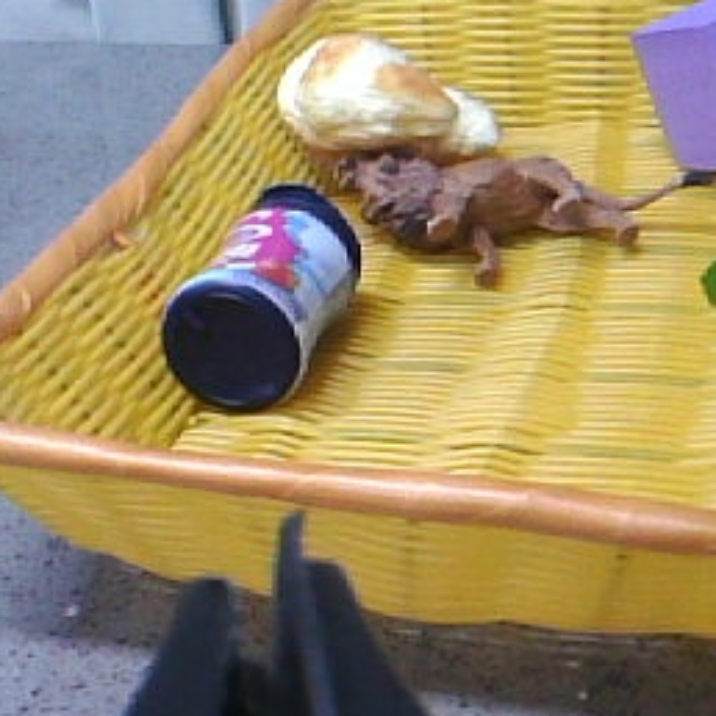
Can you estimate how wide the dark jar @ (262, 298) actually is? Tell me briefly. 4.4 centimeters wide.
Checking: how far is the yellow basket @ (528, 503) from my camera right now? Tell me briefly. Depth: 28.8 centimeters.
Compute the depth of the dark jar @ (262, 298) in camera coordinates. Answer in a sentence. It's 41.8 centimeters away.
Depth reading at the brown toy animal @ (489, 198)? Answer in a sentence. I'd say 51.4 centimeters.
